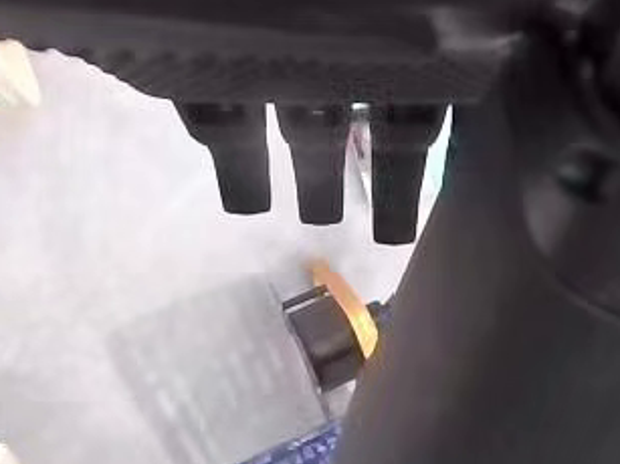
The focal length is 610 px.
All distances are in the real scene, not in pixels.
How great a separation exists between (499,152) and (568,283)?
0.02m

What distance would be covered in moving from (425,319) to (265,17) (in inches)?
1.64

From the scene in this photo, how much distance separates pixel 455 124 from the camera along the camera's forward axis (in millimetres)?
73

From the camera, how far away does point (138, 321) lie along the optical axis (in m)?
0.46

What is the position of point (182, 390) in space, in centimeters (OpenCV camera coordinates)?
(-9.6, 12.4, 48.5)

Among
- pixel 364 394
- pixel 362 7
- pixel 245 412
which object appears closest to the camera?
pixel 362 7

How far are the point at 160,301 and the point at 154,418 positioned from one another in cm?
9.9

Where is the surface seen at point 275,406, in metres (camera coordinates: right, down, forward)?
(-0.027, 0.147, 0.511)

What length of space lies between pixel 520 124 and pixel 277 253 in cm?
41.0

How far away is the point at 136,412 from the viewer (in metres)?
0.48

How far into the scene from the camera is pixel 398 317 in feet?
0.27

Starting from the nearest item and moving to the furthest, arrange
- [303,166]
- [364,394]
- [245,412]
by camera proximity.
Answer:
1. [364,394]
2. [303,166]
3. [245,412]

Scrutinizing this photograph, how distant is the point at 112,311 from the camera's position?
1.488ft

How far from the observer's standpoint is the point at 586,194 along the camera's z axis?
58 millimetres

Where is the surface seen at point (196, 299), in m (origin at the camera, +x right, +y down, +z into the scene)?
(-0.081, 0.051, 0.465)

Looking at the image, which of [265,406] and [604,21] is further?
[265,406]

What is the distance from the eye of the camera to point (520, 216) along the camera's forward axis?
0.06 metres

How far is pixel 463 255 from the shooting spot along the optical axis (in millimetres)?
71

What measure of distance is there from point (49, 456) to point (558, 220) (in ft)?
1.64

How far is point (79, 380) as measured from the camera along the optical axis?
46.4 cm

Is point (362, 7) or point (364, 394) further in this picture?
point (364, 394)

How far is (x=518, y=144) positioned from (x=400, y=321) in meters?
0.03

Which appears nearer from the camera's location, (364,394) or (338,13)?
(338,13)
